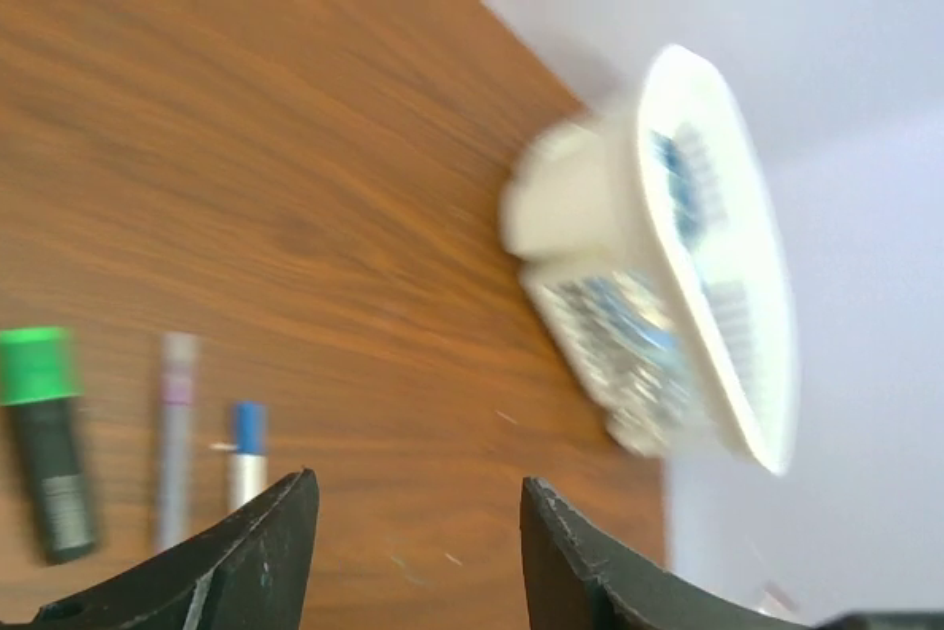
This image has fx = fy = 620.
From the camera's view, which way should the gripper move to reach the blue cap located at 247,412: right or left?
left
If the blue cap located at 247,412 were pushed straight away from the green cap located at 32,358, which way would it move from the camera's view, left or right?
right
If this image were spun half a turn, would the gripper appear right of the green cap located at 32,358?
no
